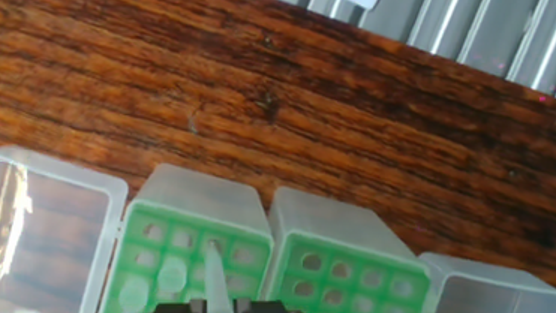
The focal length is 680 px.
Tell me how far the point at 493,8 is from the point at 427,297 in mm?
226

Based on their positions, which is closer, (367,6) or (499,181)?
(367,6)

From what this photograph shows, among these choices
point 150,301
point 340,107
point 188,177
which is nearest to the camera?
point 150,301

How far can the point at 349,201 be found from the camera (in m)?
0.53

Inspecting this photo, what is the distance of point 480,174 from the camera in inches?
20.76

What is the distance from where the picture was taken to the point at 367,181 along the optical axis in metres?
0.52

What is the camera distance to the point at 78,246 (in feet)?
1.69

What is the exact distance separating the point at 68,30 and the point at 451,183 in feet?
1.01

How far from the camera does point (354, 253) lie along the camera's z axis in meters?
0.39

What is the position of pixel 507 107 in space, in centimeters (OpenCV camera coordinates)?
(17.1, -3.7, 51.8)

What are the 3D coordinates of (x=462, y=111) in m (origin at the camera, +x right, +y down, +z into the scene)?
(0.137, -0.034, 0.516)

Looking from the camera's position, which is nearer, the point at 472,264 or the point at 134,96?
the point at 472,264

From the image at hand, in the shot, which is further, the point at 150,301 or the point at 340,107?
the point at 340,107

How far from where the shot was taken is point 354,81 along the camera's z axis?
0.51 meters

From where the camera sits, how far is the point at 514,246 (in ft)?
1.77

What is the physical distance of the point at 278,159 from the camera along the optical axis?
51.4 centimetres

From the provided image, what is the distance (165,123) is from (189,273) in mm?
153

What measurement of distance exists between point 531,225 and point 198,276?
0.28 meters

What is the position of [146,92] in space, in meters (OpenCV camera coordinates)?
(-0.098, -0.048, 0.496)

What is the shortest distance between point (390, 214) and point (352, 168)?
0.154ft

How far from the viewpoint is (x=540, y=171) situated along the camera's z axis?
1.739ft

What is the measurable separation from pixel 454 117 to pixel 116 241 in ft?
0.89

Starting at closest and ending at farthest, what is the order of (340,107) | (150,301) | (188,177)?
1. (150,301)
2. (188,177)
3. (340,107)
